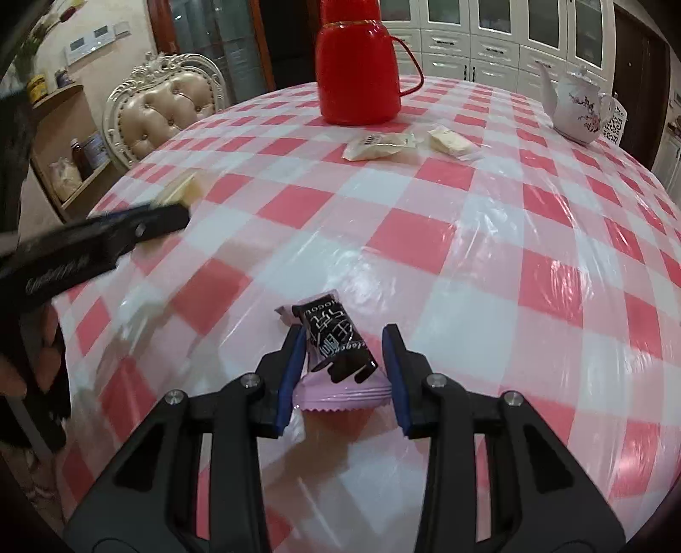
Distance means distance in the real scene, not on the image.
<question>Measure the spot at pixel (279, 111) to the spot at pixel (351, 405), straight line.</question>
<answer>57.4 centimetres</answer>
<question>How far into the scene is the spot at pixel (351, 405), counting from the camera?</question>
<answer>9.3 centimetres</answer>
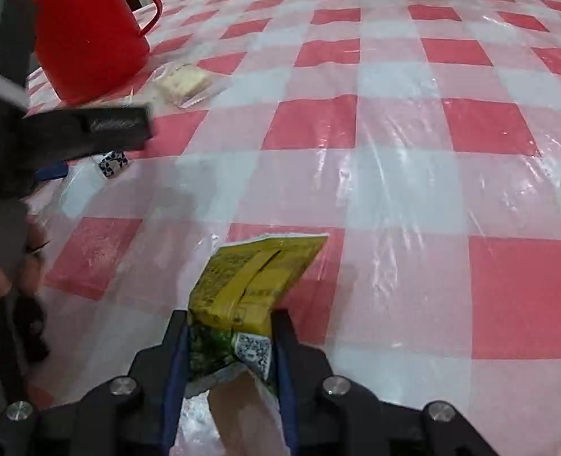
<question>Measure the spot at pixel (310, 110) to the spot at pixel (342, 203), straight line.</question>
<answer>8.6 centimetres</answer>
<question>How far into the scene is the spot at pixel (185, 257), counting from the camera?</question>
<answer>16.2 centimetres</answer>
